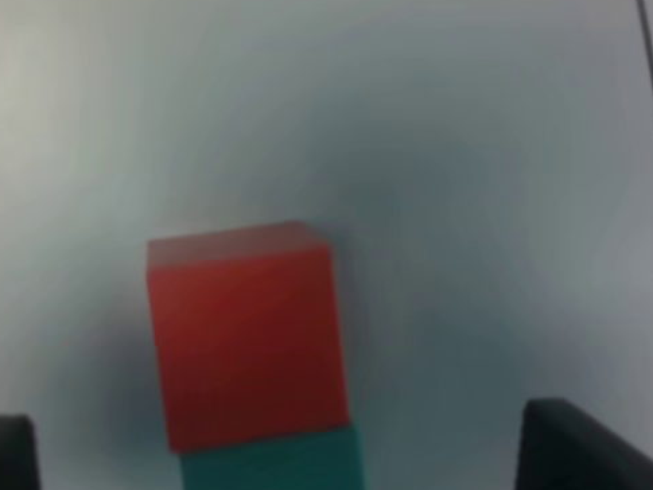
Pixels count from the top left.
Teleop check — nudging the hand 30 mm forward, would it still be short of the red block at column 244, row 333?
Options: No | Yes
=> Yes
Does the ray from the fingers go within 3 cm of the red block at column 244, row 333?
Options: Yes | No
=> Yes
